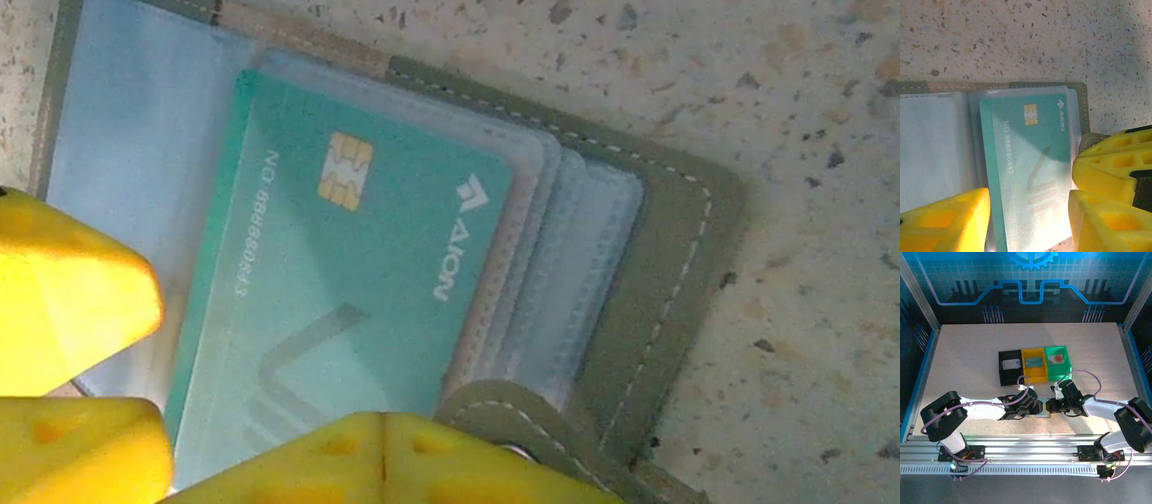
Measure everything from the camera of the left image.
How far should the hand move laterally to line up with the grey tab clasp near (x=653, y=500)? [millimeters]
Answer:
right: 31
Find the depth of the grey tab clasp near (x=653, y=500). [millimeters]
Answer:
75
